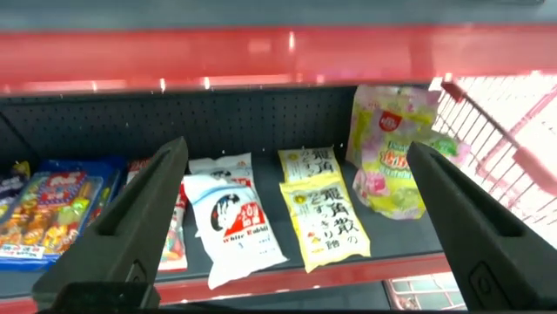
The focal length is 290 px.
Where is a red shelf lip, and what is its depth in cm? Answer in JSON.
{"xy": [157, 61], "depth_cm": 18.5}
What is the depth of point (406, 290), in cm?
72.7
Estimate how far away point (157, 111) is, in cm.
49.9
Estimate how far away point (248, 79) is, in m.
0.192
